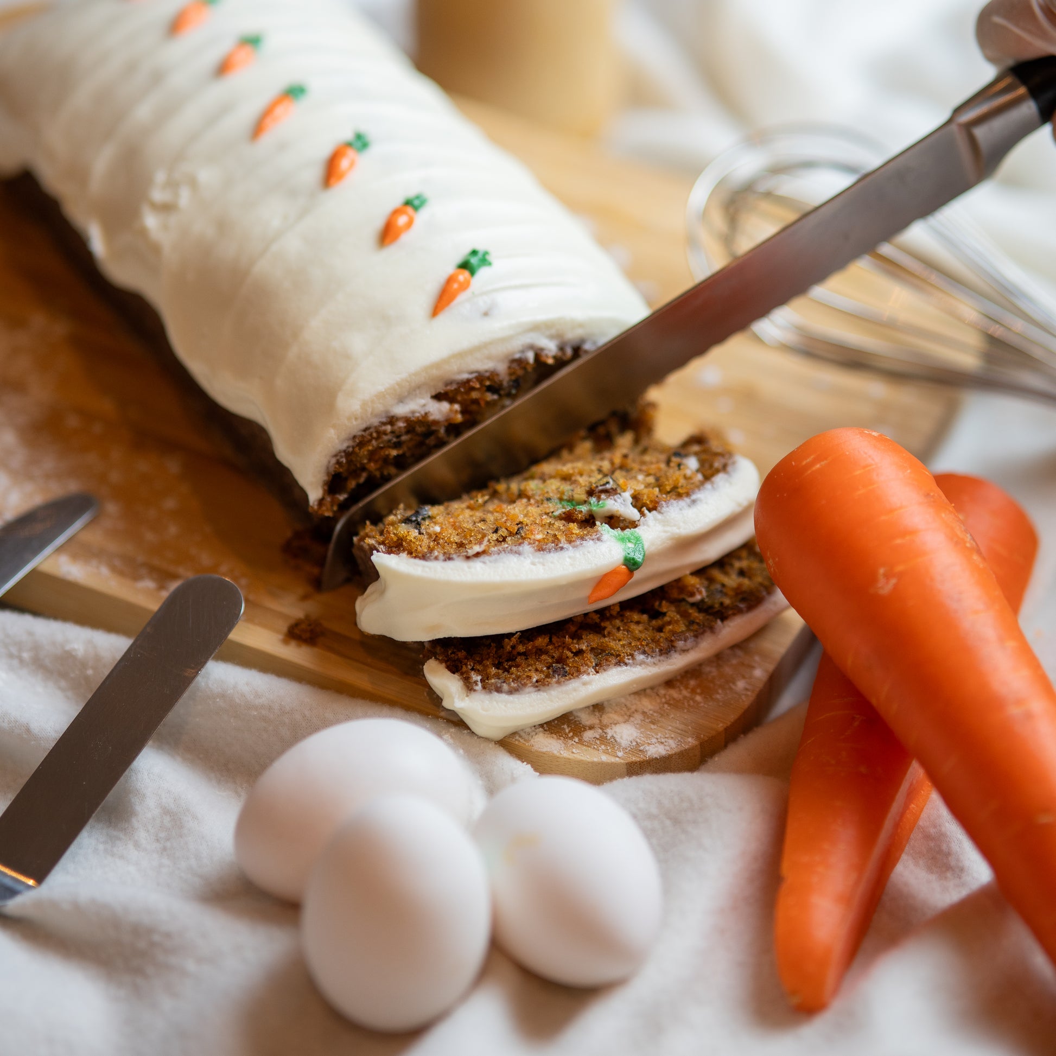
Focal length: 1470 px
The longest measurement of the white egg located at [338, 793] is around 2 in.
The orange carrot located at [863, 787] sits 15 in from the camera.
